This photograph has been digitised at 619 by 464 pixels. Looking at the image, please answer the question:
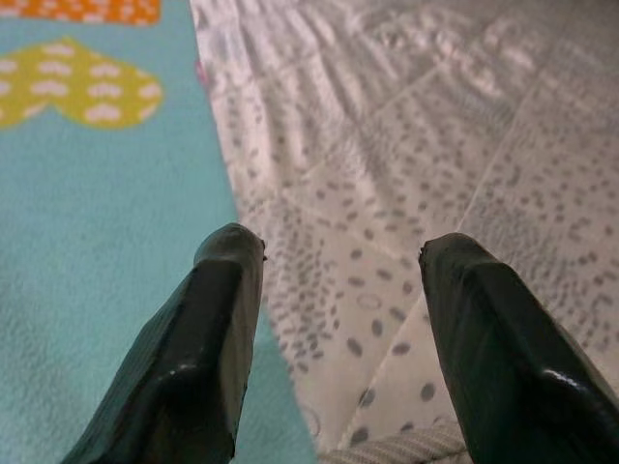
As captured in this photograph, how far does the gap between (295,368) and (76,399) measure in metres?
0.079

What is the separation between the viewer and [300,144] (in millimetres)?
276

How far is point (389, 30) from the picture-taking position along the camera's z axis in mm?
478

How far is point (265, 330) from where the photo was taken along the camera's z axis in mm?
171

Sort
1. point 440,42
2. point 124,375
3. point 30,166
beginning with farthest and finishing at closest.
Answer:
point 440,42 > point 30,166 > point 124,375

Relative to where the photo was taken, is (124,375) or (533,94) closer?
(124,375)

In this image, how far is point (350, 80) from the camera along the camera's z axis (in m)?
0.361

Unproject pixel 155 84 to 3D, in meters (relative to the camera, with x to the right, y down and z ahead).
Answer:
(-0.112, -0.105, 0.289)

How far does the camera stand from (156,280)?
17.5 centimetres

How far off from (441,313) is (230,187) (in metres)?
0.166

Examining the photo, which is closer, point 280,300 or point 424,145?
point 280,300

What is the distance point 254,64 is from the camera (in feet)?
1.143

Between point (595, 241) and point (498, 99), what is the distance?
0.193 metres

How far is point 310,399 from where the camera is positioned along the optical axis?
15.5 cm

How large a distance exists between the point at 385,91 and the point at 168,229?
24.6 centimetres

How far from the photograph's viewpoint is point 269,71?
34.4 cm

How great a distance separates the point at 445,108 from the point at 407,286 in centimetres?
21.8

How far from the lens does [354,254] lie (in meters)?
0.212

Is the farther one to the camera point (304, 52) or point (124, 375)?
point (304, 52)

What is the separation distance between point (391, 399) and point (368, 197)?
12.4cm

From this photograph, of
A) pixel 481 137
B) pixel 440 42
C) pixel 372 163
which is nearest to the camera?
pixel 372 163

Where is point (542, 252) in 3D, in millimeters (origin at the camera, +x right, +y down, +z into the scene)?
(142, 15, 241)

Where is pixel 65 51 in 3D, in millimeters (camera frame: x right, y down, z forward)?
(-184, -134, 300)
